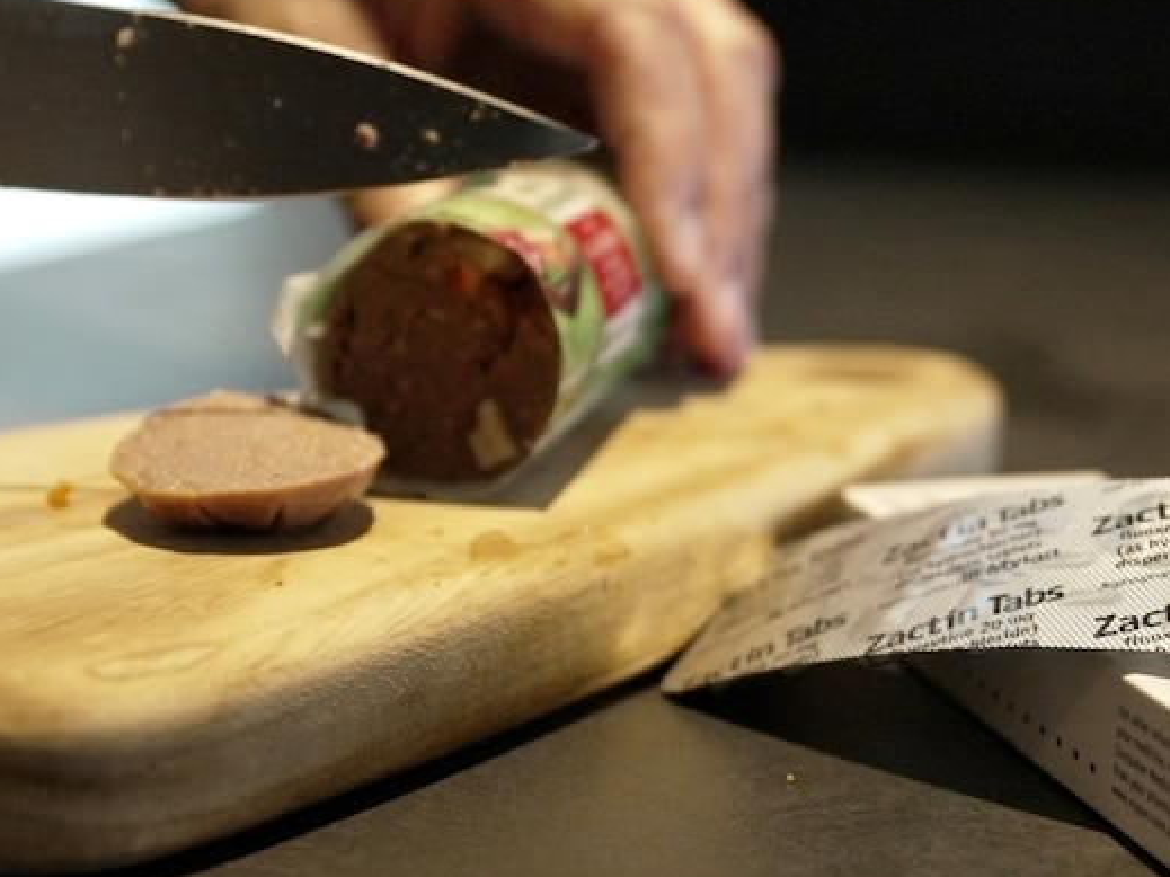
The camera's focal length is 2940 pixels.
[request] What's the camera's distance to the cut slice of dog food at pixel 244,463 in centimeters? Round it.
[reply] 42
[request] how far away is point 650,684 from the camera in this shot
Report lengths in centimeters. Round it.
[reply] 44
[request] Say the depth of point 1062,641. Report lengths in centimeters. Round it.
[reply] 38
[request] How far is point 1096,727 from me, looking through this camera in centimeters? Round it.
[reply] 39
